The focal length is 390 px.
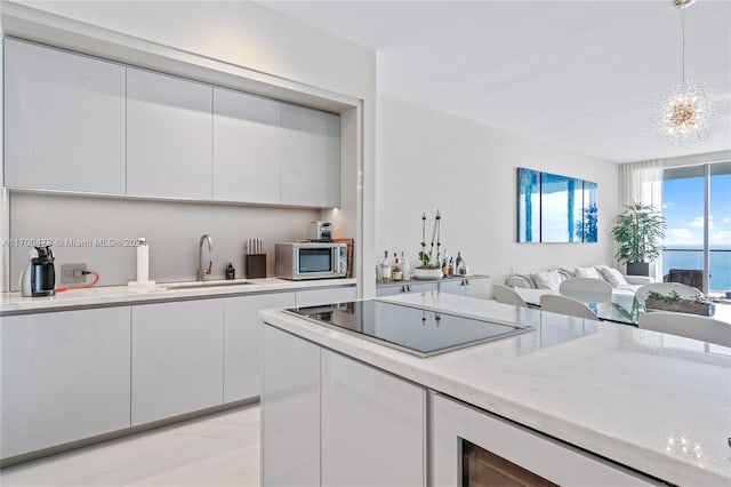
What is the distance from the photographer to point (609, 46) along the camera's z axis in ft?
9.80

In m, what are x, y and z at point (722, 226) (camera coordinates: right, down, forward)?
(6.15, -0.29, 6.68)

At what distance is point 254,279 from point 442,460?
240 centimetres

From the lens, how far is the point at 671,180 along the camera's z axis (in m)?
7.19

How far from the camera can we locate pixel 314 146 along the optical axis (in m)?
3.10

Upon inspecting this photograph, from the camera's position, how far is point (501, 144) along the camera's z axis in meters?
5.25

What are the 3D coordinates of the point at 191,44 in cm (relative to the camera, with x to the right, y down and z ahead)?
(-102, -117, 228)

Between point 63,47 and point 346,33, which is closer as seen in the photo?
point 63,47

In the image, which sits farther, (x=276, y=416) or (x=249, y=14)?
(x=249, y=14)

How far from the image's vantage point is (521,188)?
5.43m

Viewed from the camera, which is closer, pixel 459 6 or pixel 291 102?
pixel 459 6

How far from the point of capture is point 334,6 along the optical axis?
252 centimetres

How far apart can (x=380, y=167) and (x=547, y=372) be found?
337cm

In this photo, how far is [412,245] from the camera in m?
4.29

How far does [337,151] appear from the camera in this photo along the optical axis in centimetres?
323

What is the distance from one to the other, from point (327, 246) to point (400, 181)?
155 centimetres

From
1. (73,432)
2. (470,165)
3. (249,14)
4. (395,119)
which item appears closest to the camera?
(73,432)

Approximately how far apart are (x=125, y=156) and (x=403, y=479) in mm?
2355

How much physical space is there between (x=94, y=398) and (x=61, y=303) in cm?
53

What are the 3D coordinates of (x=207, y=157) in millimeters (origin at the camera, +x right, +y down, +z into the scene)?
(-1066, -581, 2613)

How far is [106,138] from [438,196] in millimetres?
3270

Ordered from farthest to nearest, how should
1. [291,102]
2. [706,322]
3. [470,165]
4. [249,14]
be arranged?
[470,165] > [291,102] > [249,14] > [706,322]

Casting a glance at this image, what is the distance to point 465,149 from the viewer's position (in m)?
4.82
